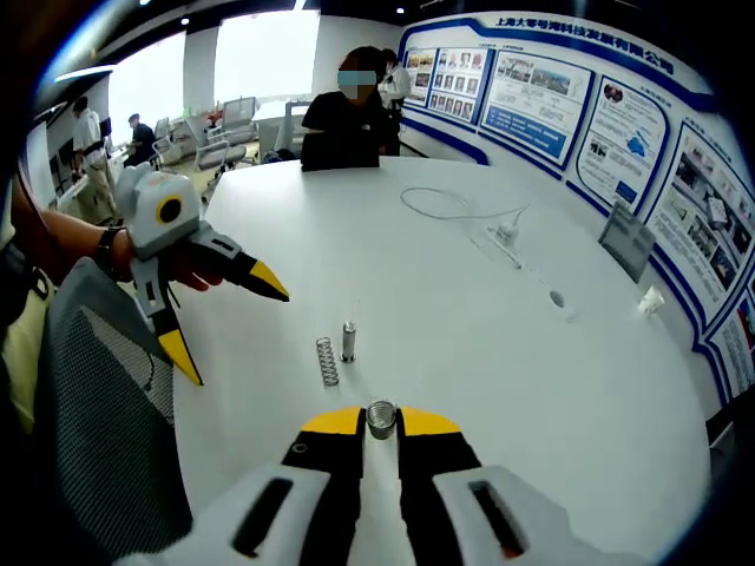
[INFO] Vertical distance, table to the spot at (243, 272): 8.0 centimeters.
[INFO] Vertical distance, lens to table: 24.1 centimeters.
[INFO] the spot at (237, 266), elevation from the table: 8.4 centimeters.
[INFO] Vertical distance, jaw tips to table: 10.9 centimeters.
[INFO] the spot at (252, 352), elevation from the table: 0.0 centimeters.
